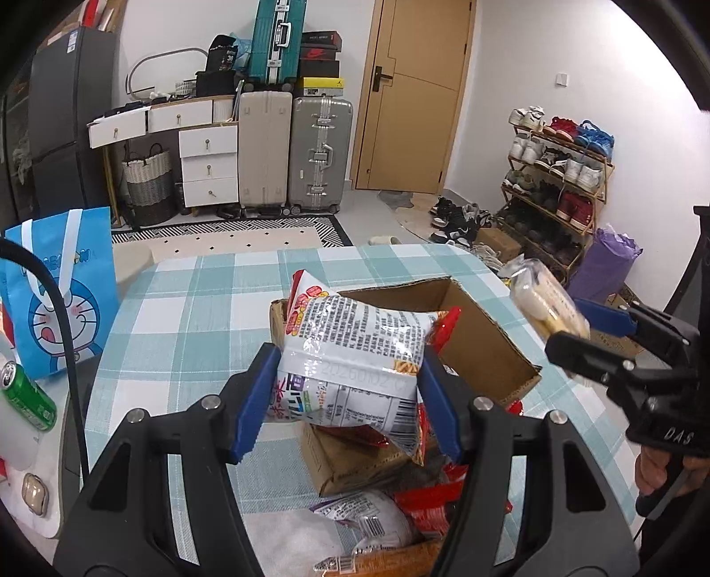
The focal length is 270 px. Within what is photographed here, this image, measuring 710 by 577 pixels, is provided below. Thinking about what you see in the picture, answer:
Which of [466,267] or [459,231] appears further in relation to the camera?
[459,231]

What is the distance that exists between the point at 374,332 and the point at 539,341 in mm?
525

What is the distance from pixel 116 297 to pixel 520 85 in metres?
3.005

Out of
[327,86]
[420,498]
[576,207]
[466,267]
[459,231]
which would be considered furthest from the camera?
[459,231]

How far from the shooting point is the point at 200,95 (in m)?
1.404

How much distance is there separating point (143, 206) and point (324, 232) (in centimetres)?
145.7

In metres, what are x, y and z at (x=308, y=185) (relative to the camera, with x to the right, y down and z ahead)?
(-0.284, -0.675, 1.888)

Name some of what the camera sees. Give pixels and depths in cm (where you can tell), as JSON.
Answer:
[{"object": "white noodle snack packet", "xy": [355, 350], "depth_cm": 12.0}, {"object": "blue Doraemon bag", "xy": [61, 284]}, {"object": "open cardboard box", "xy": [479, 337], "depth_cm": 30.7}, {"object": "green can", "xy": [29, 397]}]

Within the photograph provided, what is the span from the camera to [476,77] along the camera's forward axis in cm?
213.7

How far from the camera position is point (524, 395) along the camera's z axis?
0.751 feet

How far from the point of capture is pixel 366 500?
0.195 meters

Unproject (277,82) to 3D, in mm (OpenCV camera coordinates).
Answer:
(-497, -1375, 1512)

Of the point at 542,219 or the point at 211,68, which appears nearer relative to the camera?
the point at 211,68

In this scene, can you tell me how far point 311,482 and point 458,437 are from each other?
26.8cm

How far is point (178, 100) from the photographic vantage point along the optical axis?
1359 millimetres

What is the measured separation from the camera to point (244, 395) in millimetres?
79

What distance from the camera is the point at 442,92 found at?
220.0cm

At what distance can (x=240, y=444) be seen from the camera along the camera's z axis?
2.47 inches
